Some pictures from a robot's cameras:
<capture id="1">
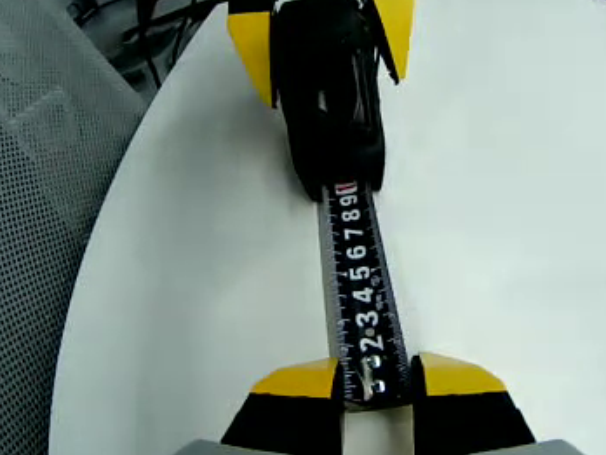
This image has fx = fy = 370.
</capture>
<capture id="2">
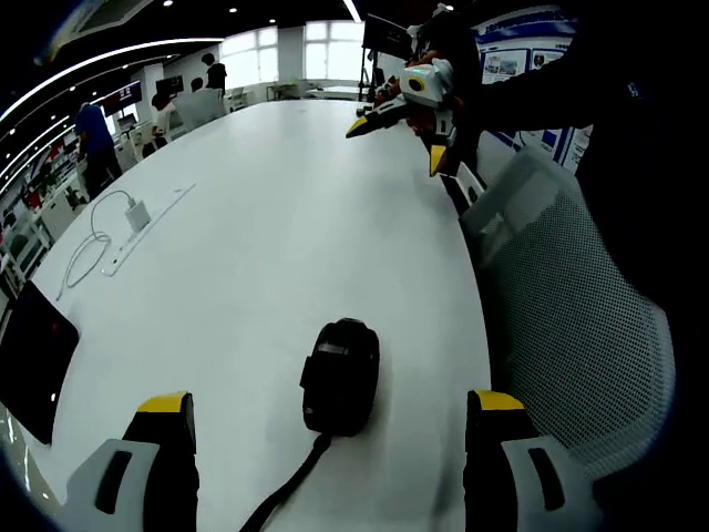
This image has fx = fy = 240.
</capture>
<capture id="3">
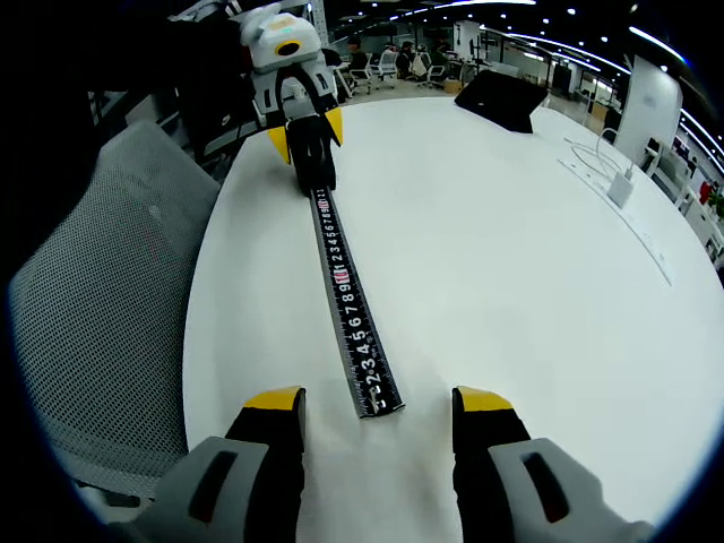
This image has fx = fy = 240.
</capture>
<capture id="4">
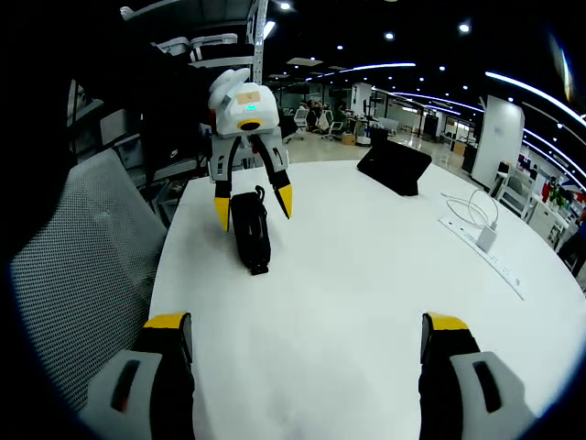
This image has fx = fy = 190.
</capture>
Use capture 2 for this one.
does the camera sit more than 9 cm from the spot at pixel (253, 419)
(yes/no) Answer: Yes
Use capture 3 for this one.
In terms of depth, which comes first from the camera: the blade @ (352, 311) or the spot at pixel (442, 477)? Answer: The spot at pixel (442, 477) is nearer the lens.
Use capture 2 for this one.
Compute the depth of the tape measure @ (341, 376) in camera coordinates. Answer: I'd say 13.2 cm.
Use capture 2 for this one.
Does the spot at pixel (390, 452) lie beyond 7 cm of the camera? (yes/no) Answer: Yes
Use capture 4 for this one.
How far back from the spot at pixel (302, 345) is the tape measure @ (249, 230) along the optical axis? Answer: The tape measure @ (249, 230) sits 6.5 cm further back.
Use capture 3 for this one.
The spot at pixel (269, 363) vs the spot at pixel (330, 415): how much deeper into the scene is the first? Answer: 2.3 cm, approximately.
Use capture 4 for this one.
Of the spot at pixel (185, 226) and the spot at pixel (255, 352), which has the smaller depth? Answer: The spot at pixel (255, 352) is in front.
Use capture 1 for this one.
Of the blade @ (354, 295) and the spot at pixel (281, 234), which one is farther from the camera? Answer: The spot at pixel (281, 234) is farther.
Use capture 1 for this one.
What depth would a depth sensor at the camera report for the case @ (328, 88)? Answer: Roughly 14.5 cm.
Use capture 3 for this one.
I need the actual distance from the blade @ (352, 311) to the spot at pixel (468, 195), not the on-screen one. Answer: Somewhere around 18.5 cm.
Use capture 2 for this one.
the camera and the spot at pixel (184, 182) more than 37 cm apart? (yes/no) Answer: Yes
